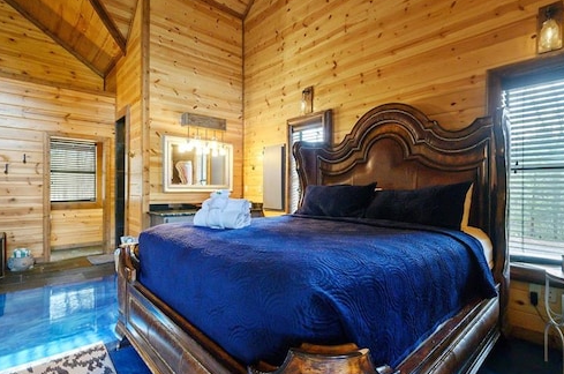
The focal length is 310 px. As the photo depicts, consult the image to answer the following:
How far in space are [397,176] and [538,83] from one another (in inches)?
49.7

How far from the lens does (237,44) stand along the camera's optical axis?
16.9ft

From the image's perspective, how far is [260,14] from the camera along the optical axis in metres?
4.87

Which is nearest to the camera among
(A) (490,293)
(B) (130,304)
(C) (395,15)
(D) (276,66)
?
(A) (490,293)

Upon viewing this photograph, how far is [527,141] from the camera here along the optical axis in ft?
7.46

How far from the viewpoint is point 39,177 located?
5.09 meters

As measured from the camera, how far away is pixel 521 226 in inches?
90.7

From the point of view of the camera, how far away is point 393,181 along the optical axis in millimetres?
2874

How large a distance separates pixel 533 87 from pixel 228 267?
8.58 feet

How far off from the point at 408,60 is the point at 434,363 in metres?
2.71

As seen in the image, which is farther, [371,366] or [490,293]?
[490,293]

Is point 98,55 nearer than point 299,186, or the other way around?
point 299,186

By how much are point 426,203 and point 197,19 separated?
4.26m

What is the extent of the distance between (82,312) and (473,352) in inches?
128

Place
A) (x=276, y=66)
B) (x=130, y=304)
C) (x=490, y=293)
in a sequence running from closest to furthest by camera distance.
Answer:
(x=490, y=293)
(x=130, y=304)
(x=276, y=66)

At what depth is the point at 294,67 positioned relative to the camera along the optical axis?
14.1 feet

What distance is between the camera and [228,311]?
4.05 feet

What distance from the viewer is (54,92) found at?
5.22m

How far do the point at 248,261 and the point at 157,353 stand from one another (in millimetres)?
954

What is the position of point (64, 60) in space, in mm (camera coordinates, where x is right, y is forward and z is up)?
(-3736, 5597, 2178)

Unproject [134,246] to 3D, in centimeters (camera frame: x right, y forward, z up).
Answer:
(-111, 241, -45)

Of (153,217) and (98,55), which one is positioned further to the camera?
(98,55)

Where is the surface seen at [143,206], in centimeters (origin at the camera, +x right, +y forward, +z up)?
(-183, 423, -26)
